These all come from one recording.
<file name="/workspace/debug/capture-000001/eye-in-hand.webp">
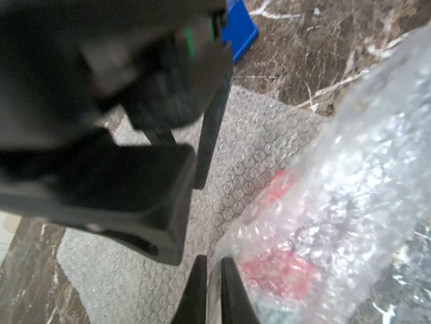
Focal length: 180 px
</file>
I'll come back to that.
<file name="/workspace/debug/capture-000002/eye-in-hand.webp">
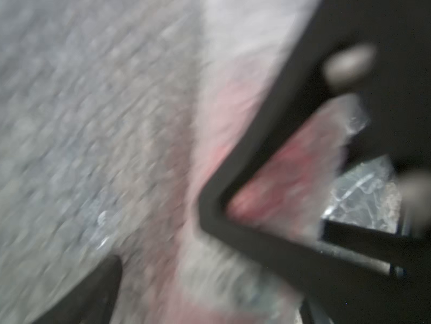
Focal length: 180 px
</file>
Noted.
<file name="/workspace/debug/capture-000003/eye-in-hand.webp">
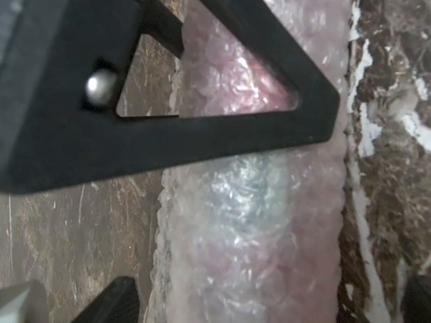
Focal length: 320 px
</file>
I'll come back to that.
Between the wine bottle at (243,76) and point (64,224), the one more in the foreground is the wine bottle at (243,76).
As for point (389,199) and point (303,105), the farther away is point (389,199).
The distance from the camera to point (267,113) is 0.08 m.
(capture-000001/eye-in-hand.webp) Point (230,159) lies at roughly 0.18 m from the camera.
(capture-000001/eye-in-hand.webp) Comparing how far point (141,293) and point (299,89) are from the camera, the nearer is point (299,89).
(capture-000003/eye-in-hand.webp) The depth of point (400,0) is 0.10 m.
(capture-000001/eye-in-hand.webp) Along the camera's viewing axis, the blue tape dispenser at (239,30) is 0.18 m out.
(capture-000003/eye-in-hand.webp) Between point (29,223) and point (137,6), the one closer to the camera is point (137,6).
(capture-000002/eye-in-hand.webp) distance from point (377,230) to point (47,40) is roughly 0.18 m
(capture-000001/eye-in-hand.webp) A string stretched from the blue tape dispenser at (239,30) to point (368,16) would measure 0.11 m.
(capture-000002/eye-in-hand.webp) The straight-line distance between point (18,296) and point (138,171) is 0.08 m.
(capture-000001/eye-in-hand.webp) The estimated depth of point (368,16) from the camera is 0.15 m.
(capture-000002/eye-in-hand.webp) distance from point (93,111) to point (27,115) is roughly 0.03 m
